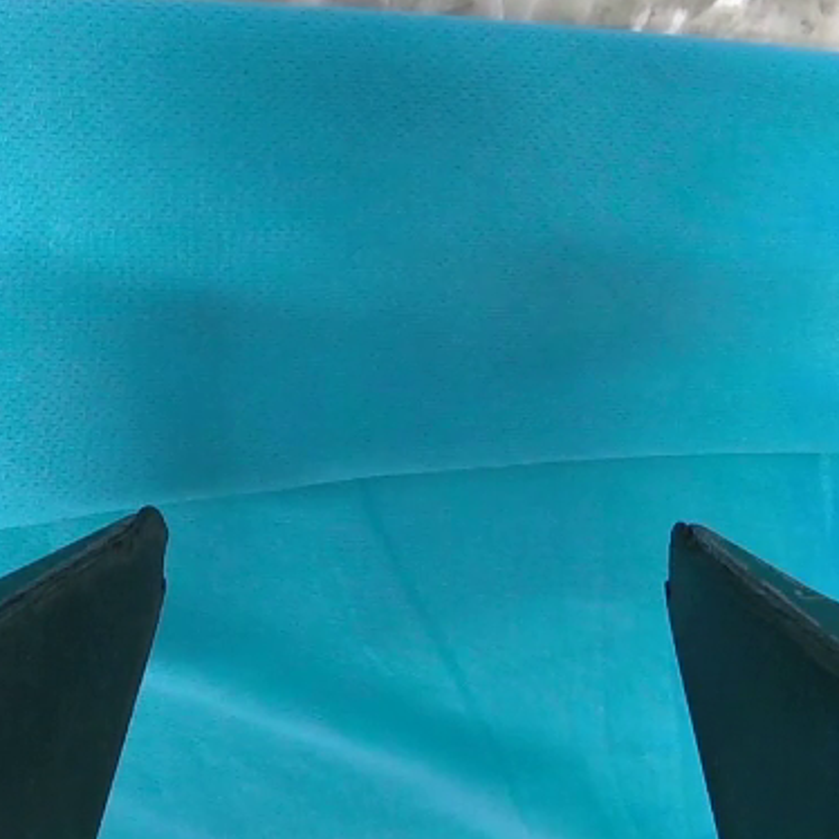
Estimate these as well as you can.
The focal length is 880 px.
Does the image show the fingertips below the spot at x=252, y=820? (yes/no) No.
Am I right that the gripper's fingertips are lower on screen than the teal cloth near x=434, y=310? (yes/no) Yes.
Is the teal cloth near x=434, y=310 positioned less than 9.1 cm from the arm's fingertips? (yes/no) Yes.
